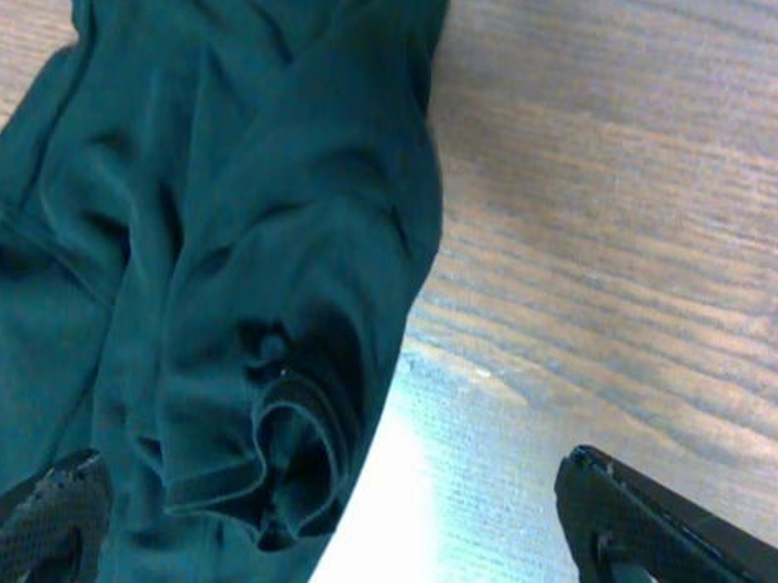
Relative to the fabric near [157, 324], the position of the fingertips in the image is lower.
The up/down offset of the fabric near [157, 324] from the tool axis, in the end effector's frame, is 6 centimetres down.
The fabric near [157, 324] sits 18 centimetres from the gripper's fingertips.
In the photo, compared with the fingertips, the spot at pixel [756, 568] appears lower.
